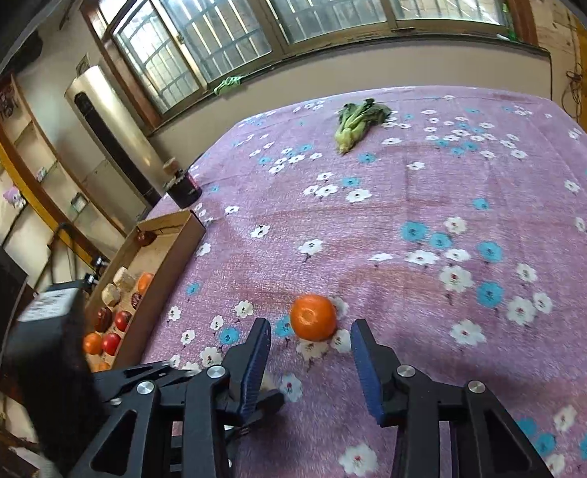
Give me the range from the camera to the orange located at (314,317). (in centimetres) 16.3 centimetres
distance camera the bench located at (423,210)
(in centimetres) 21.2 centimetres
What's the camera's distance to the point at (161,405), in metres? 0.061 metres
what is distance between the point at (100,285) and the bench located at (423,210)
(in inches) 20.2 inches
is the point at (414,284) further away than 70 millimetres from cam yes
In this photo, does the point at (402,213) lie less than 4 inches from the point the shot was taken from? no
